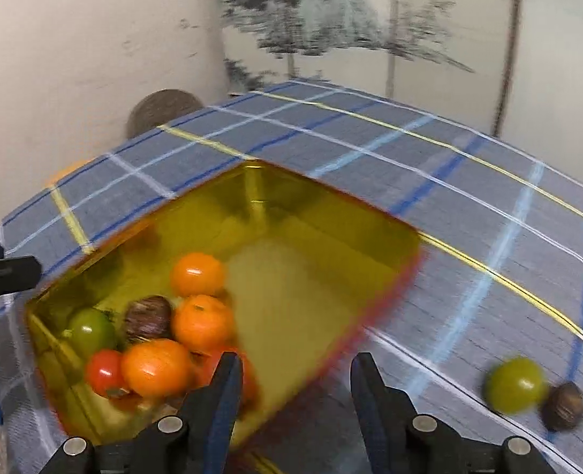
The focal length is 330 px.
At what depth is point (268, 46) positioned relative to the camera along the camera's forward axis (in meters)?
1.369

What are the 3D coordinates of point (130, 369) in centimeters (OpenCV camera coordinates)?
(-9.2, 7.3, 15.9)

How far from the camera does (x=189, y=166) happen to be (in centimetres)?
40.1

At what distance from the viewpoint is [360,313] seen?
21.8cm

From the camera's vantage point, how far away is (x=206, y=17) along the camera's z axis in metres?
1.473

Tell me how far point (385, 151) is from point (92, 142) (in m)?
1.525

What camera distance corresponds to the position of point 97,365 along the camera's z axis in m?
0.163

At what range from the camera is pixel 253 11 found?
4.225 feet

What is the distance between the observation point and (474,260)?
9.88 inches

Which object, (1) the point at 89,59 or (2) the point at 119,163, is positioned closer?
(2) the point at 119,163

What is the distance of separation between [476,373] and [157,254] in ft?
0.842

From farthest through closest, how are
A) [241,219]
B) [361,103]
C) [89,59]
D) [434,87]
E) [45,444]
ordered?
[89,59]
[434,87]
[361,103]
[241,219]
[45,444]

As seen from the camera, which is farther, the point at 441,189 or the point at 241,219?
the point at 441,189

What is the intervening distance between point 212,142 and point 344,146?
188mm

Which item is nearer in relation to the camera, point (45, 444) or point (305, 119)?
point (45, 444)

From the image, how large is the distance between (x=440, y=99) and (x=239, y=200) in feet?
2.802

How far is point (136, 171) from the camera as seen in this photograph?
0.409 meters

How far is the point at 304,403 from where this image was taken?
0.563 ft

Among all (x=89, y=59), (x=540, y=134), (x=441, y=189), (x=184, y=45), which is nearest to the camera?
(x=441, y=189)

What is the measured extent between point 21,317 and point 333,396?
28.6 cm

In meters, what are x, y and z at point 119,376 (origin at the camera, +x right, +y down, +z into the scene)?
(-0.103, 0.079, 0.163)

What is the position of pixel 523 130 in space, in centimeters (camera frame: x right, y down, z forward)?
(58.2, -29.0, 65.5)

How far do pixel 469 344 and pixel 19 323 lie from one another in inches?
14.89
